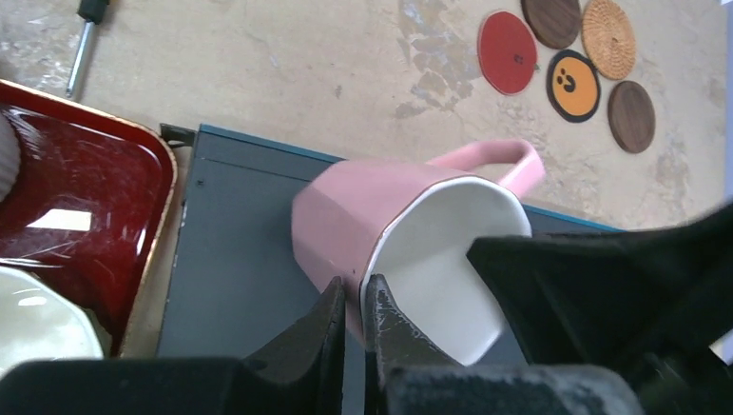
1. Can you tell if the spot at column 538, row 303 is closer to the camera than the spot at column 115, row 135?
yes
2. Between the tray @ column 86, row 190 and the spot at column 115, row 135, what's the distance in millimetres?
distance from the tray @ column 86, row 190 to the spot at column 115, row 135 is roughly 37 millimeters
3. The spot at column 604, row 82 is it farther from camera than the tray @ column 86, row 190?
yes
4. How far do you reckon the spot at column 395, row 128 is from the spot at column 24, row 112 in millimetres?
distance from the spot at column 395, row 128 to the spot at column 24, row 112 is roughly 246 millimeters
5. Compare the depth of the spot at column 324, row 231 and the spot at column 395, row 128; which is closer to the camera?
Between the spot at column 395, row 128 and the spot at column 324, row 231, the nearer to the camera turns out to be the spot at column 324, row 231.
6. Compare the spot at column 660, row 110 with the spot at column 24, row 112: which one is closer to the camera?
Looking at the spot at column 660, row 110 and the spot at column 24, row 112, the camera sits closer to the spot at column 24, row 112.
